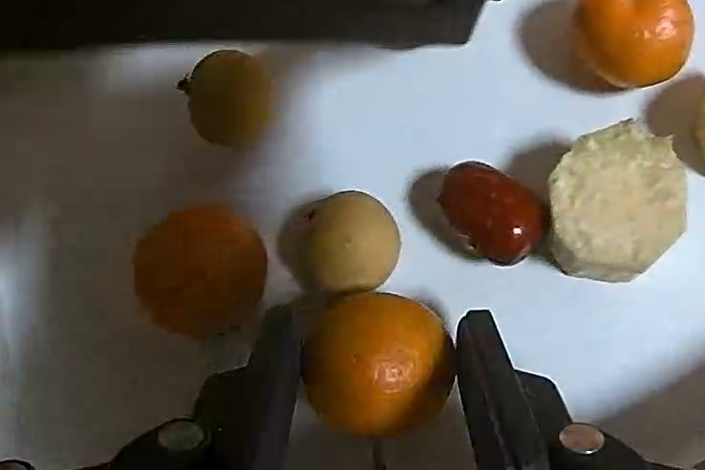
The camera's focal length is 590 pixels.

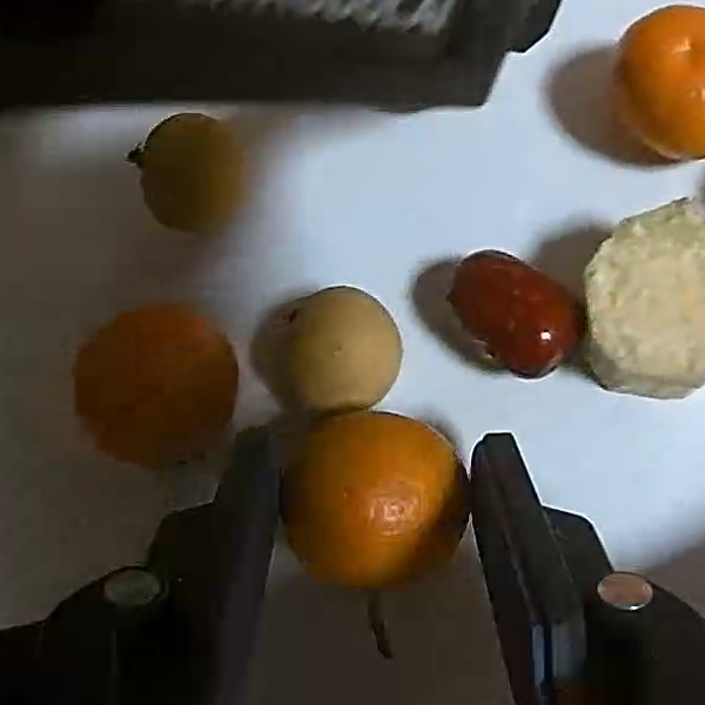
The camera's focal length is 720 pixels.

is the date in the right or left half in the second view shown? right
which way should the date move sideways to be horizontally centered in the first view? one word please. left
